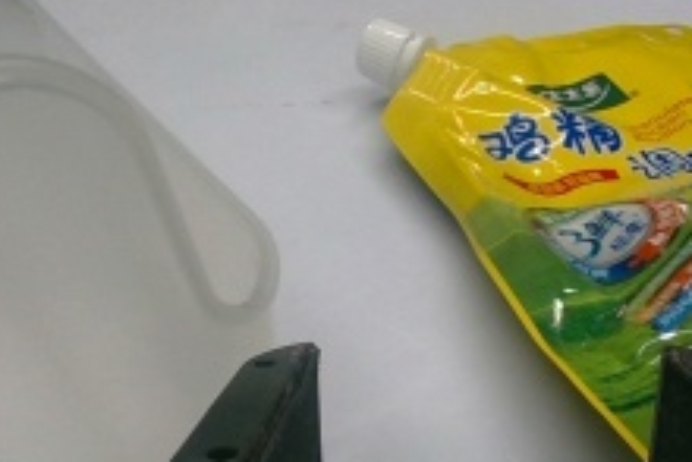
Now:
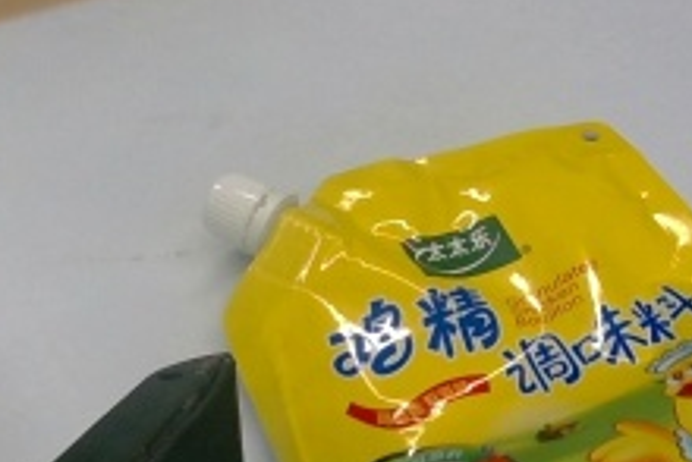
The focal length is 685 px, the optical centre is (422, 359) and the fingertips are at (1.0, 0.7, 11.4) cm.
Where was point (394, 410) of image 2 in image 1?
[541, 184]
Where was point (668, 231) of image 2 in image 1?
out of view
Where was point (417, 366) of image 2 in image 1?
[556, 158]
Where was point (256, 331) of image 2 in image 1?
[415, 126]
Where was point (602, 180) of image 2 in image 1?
[691, 56]
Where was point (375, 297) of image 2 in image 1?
[513, 111]
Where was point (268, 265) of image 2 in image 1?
[419, 86]
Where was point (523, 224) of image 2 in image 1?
[628, 79]
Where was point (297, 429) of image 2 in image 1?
[468, 174]
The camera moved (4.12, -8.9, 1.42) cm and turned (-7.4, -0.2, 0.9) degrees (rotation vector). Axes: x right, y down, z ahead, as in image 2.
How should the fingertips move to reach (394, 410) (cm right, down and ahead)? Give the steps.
Same point in image 1: (541, 184)
Lens distortion: small
Corrected for the turn = (541, 184) rotated by (7.4, 0.2, -0.9) degrees = (545, 84)
Shift in y = 84 - 410 = -326 px
Pixels from centre = 84 - 359 = -275 px
Depth = (focal length × move down - pixels from centre × move ahead) / shift = (685 × (-8.9) - (-275) × 1.42) / (-326) = (-6096.5 - (-390.5)) / (-326) = -5706 / (-326) = 17.5 cm
Right of the camera = (x - centre x) × depth / focal length = (394 - 422) × 17.5 / 685 = -0.7 cm
Down from the camera = (y - centre y) × depth / focal length = (410 - 359) × 17.5 / 685 = 1.3 cm
Offset = (right, down, depth) - fingertips = (-0.7, 1.3, 17.5) - (1.0, 0.7, 11.4) = (-1.7, 0.6, 6.1) cm
Between the fingers? no
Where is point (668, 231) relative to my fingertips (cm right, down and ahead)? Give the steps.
Same point in image 1: out of view, so can't triangulate
Estimated depth ≈ 21.1 cm
Right of the camera = (x - centre x) × depth / focal length = (668 - 422) × 21.1 / 685 = 7.6 cm
Down from the camera = (y - centre y) × depth / focal length = (231 - 359) × 21.1 / 685 = -3.9 cm
Offset = (right, down, depth) - fingertips = (7.6, -3.9, 21.1) - (1.0, 0.7, 11.4) = (6.6, -4.6, 9.7) cm
Between the fingers? no
